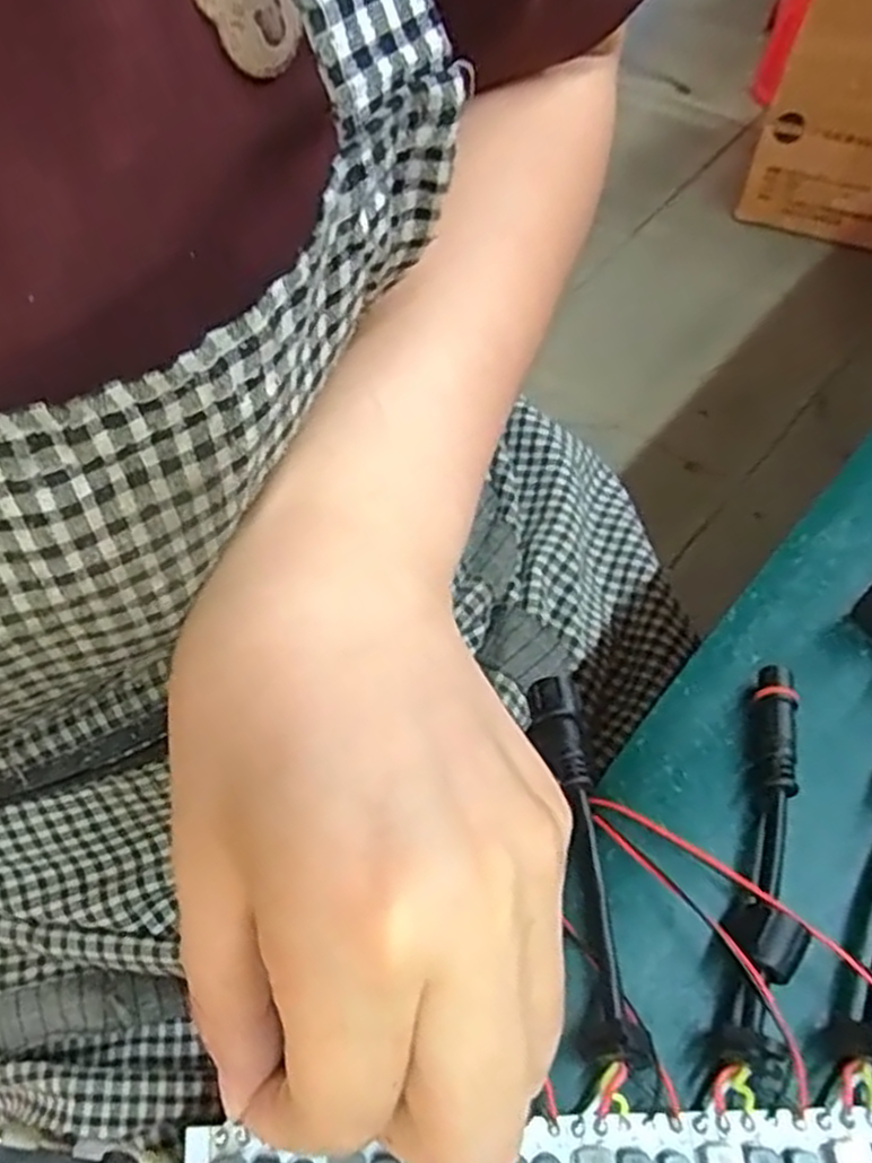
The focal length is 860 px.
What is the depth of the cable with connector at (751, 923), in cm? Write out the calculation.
Endpoints: (789, 675), (745, 1111)
Actual size ≈ 9.8 cm
Size in the image = sqrt((789 - 745)^2 + (1111 - 675)^2) = 438 px
Depth = focal length * actual size / size in the image = 860 * 9.8 / 438 = 19.2 cm
